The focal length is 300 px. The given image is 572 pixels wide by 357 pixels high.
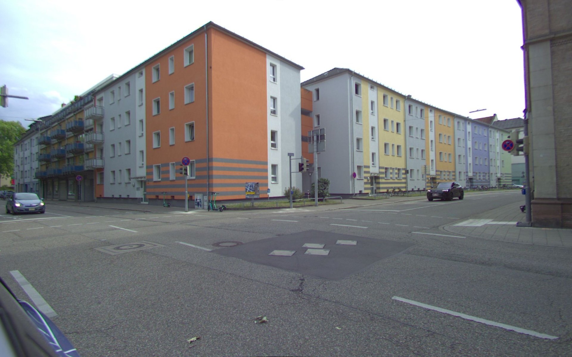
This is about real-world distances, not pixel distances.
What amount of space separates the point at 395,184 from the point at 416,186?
5.55 meters

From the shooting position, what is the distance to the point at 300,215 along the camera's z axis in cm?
1798

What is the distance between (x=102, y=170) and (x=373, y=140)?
1176 inches

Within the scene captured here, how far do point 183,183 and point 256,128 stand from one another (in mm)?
6906

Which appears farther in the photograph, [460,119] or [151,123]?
[460,119]

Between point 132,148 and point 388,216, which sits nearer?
point 388,216

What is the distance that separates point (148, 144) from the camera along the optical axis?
1021 inches

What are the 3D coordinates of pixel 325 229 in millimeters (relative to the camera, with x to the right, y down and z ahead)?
(1551, 1784, 10489)

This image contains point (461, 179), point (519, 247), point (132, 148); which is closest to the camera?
point (519, 247)

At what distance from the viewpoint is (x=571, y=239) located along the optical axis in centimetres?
790

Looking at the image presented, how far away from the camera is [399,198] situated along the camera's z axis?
3357cm

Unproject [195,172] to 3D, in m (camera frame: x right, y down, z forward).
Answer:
(-6.12, -0.30, 21.24)

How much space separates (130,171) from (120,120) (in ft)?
20.1

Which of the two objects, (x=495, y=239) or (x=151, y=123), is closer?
(x=495, y=239)

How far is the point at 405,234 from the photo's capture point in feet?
30.2

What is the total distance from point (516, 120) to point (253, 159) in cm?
8542

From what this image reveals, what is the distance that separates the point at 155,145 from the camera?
84.0 ft

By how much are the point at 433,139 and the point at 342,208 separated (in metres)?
28.8

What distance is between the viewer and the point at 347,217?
47.9ft

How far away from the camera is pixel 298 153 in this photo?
27220 mm

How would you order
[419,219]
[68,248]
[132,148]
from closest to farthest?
[68,248] < [419,219] < [132,148]

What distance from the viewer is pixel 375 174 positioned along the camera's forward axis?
106 feet

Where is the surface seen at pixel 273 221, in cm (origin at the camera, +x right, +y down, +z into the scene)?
(-36, 202, 1396)
